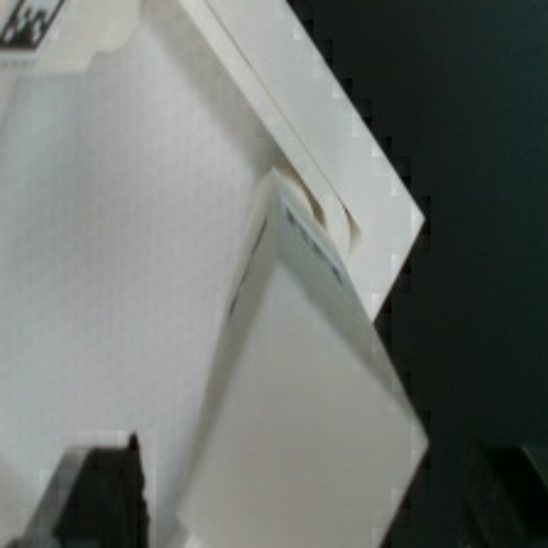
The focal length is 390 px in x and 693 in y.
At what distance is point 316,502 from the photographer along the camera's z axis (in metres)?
0.067

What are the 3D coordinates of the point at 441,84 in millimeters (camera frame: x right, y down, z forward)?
(82, -52, 194)

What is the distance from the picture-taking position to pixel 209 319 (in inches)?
8.14

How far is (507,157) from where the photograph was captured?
20.1 cm

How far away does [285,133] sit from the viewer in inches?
6.57

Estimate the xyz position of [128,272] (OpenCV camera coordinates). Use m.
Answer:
(-0.078, 0.001, 0.201)

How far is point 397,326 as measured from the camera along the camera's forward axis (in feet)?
0.698

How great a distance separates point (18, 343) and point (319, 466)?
0.659ft

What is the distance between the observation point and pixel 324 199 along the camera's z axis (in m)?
0.171

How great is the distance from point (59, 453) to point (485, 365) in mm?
240

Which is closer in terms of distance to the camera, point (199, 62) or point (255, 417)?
point (255, 417)

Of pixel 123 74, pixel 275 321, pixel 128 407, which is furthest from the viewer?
pixel 128 407

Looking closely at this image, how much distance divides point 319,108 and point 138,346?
0.391ft

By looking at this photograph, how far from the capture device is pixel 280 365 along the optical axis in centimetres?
6.3

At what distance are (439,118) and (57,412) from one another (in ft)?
0.723

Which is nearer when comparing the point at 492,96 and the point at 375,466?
the point at 375,466

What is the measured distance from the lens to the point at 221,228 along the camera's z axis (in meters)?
0.199

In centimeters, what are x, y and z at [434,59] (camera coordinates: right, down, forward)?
(7.7, -5.8, 19.2)

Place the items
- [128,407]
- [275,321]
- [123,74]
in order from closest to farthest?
[275,321]
[123,74]
[128,407]

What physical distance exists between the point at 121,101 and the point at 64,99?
0.088 ft

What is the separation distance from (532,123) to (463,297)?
0.060m

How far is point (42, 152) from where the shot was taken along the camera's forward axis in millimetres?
191

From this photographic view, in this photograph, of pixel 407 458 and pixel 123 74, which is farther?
pixel 123 74
